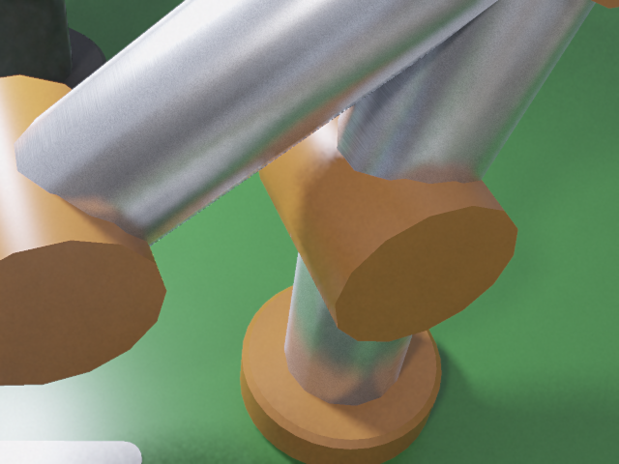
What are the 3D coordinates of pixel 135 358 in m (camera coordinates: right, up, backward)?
(-0.113, -0.082, -0.557)

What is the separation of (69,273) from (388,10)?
0.161m

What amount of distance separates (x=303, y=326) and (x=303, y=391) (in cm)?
5.5

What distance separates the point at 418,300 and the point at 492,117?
0.332ft

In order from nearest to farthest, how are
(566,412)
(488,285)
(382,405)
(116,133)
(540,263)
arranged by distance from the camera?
(116,133)
(488,285)
(382,405)
(566,412)
(540,263)

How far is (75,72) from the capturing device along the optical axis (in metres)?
0.684

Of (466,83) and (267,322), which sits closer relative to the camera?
(466,83)

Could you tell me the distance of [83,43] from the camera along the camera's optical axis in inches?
27.94

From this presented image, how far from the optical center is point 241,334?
0.577 meters

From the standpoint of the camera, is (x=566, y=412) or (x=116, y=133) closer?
(x=116, y=133)

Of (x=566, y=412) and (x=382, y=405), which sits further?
(x=566, y=412)

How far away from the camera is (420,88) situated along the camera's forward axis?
352 millimetres

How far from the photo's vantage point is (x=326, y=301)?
1.327ft

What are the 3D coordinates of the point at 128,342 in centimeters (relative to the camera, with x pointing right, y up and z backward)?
(-8.3, -5.1, -39.3)

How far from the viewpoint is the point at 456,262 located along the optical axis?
40.1cm

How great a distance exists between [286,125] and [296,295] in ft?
0.537

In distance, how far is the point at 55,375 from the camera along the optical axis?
0.389 metres

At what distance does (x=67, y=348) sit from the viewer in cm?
37.8

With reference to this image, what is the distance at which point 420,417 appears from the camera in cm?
51.3

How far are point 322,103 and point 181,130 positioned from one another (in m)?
0.055

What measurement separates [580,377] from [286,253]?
0.729ft

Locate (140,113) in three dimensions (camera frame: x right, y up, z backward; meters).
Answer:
(-0.065, 0.045, -0.330)

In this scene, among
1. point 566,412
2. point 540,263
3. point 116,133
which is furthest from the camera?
point 540,263
